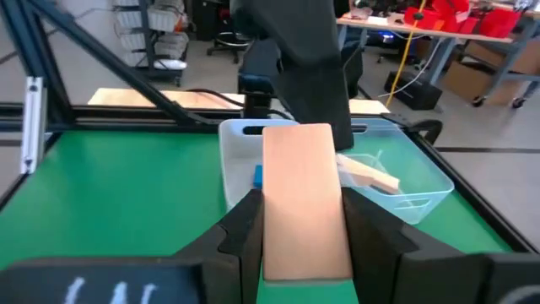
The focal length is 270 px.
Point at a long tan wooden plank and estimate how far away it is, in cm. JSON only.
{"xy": [306, 254], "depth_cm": 8.9}
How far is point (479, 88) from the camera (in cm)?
297.8
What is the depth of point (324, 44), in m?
0.093
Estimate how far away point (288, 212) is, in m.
0.095
